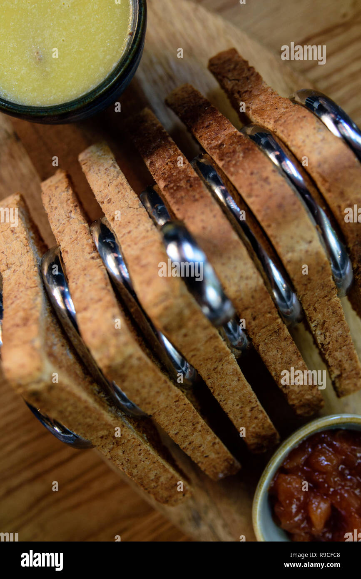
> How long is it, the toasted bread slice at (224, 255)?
11.0 cm
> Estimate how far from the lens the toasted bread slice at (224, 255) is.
21.6 cm
